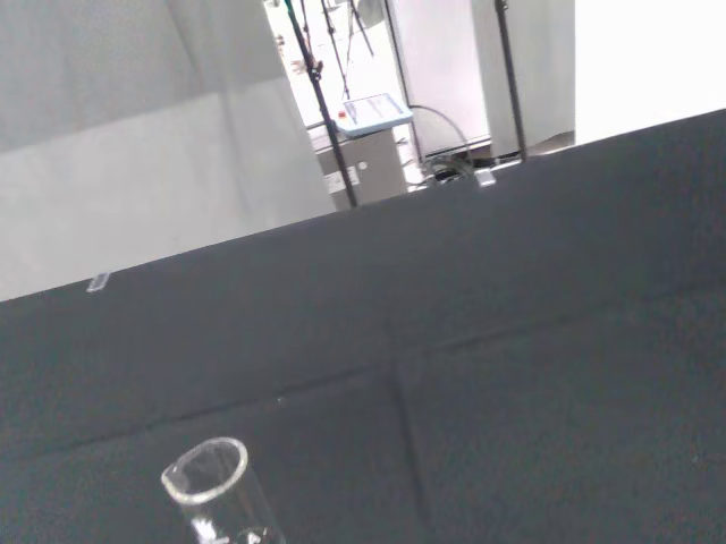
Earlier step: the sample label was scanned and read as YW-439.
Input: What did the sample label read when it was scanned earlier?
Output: YW-439
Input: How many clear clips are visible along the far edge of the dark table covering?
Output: Two clips
Input: Need to know the nearer one: the spot at pixel x=382, y=60 or the cylinder at x=205, y=472.
Output: cylinder at x=205, y=472
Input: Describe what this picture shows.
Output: A clear glass beaker stands on a dark-covered table, with grey curtains, black stands, cables and a blue-edged device on a grey cabinet in the background.
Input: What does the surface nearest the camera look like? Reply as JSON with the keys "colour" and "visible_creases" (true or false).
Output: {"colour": "black", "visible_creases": true}
